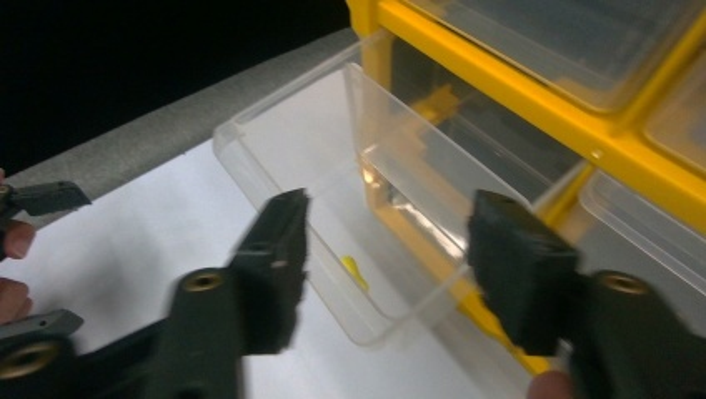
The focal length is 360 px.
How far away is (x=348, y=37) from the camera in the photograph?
1.40 metres

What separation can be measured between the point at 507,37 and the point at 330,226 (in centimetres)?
25.0

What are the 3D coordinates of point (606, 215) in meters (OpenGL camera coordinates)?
(0.092, -0.006, -0.129)

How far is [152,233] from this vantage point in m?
0.37

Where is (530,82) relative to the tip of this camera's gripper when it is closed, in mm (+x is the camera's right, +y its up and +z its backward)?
(59, 51, -26)

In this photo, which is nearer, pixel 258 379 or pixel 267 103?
pixel 267 103

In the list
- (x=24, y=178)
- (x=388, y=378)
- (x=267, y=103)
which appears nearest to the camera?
(x=267, y=103)

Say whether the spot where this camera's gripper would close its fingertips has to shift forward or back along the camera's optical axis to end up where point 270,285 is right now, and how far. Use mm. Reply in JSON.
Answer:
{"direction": "back", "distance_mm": 37}

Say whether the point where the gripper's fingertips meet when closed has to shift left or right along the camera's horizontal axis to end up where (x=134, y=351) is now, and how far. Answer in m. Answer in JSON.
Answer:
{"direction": "left", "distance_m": 0.049}

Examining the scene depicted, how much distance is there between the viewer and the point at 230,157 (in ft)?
0.52

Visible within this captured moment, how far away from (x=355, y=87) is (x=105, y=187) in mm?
1229

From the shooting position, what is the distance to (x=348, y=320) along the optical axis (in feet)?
0.38

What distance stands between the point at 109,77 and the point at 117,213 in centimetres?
93.4

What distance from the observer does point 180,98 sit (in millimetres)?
1268

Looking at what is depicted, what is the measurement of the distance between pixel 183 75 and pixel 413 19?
4.087 feet

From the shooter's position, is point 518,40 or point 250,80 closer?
point 518,40

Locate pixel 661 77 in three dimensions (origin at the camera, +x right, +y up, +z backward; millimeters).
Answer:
(86, 34, -100)

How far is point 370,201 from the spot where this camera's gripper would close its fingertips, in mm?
219

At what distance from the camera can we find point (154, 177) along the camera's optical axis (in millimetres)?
412

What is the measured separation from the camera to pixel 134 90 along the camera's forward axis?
3.808 feet

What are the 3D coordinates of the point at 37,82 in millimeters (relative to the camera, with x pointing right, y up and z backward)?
(-877, 326, -1002)

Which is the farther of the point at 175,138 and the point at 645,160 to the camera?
the point at 175,138

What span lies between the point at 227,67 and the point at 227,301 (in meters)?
1.37

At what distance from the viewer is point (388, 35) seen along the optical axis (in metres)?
0.19

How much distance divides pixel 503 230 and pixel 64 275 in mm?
425

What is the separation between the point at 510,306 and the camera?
0.08m

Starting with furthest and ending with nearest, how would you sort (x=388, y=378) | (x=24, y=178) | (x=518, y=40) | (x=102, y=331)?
(x=24, y=178) → (x=102, y=331) → (x=388, y=378) → (x=518, y=40)
